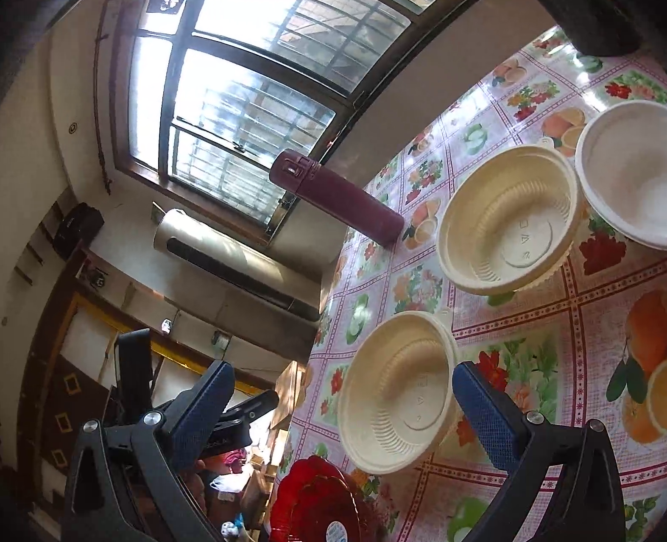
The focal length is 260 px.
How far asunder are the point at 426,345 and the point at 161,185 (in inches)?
93.57

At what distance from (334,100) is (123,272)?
1.982 m

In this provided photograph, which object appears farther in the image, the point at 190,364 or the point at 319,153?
the point at 190,364

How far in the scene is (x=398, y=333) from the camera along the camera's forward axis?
0.799 ft

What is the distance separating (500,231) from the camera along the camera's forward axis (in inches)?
8.47

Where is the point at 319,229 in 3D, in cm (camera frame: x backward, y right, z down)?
(-183.7, -10.0, -29.3)

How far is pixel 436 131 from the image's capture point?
440mm

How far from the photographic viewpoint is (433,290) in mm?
276

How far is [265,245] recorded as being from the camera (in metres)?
2.152

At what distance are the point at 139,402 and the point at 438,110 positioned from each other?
130.3cm

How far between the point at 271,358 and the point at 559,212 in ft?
6.996

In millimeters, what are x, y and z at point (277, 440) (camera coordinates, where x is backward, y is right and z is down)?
(-1428, -378, 1103)

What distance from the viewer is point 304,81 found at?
3.602ft

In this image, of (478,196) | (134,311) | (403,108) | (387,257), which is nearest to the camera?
(478,196)

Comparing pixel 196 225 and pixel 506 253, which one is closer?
pixel 506 253

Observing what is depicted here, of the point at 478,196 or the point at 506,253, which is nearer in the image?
the point at 506,253

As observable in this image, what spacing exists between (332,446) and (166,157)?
7.402 feet

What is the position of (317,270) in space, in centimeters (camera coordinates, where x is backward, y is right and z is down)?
(-223.1, -13.4, -0.6)

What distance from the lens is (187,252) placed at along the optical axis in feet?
5.722

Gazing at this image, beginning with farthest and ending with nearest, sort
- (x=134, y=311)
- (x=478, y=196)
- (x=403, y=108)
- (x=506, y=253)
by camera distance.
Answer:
(x=134, y=311), (x=403, y=108), (x=478, y=196), (x=506, y=253)

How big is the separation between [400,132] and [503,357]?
3.970 ft

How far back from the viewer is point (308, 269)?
2.247 meters

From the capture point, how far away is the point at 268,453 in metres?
1.402
